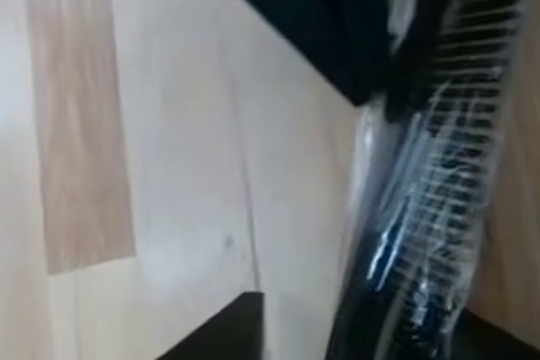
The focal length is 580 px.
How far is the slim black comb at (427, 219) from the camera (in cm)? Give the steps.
Actual span ≈ 1.7 cm
Edges: (375, 208), (480, 232)
Span in the image = √((480 − 375)² + (232 − 208)²) = 108 px
Depth = focal length × actual span ÷ span in the image = 580 × 1.7 ÷ 108 = 9.1 cm
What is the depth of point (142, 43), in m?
0.145
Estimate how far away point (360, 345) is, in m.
0.095
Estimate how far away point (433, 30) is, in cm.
9.1
